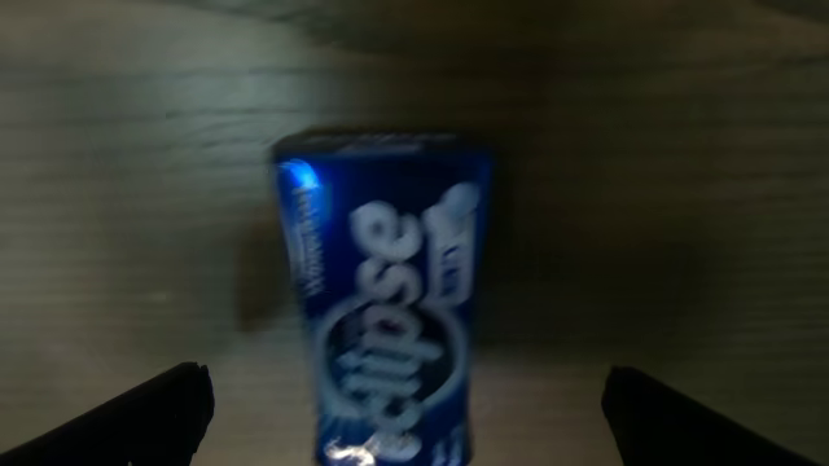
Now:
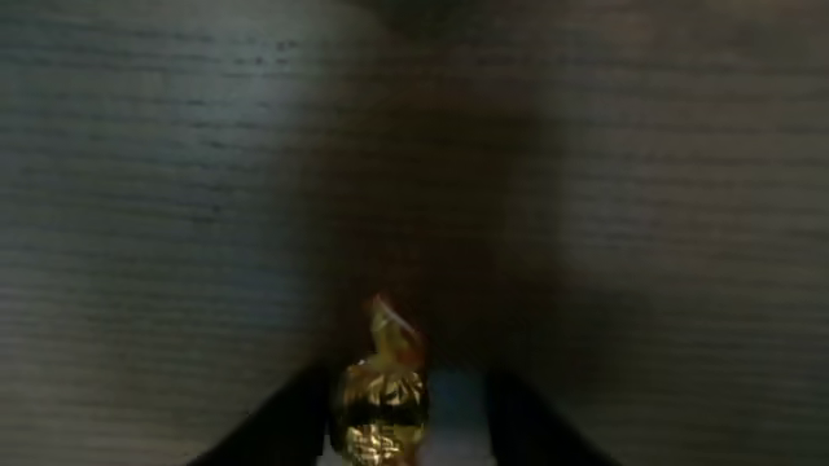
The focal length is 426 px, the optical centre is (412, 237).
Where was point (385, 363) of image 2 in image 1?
moved
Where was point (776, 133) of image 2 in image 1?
out of view
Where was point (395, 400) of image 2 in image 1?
moved
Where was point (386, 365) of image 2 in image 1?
moved
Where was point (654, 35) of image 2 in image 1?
out of view
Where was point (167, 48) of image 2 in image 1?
out of view
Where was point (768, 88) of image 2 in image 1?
out of view
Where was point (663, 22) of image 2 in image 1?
out of view
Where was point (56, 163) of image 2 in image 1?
out of view
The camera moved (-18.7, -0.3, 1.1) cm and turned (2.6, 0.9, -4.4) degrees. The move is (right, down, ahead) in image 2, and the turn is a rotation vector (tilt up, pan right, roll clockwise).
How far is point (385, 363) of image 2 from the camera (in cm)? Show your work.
In image 1: it moved, so can't triangulate
Depth ≈ 7.6 cm
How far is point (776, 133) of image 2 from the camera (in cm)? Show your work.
In image 1: out of view, so can't triangulate
Depth ≈ 7.7 cm
